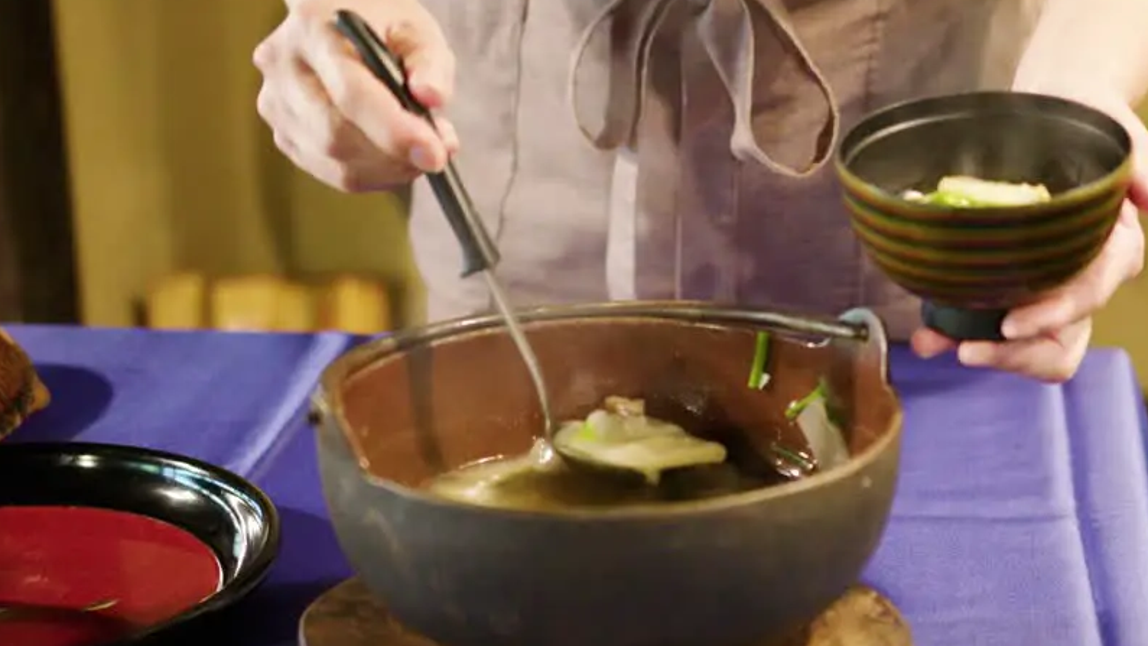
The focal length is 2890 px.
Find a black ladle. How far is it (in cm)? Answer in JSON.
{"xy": [465, 229], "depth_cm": 122.3}
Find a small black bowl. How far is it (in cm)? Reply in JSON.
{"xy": [985, 236], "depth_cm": 118.0}
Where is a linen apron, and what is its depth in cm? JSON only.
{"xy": [703, 77], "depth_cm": 157.4}
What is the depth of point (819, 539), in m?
1.040
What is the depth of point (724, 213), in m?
1.613
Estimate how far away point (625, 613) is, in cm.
102.1
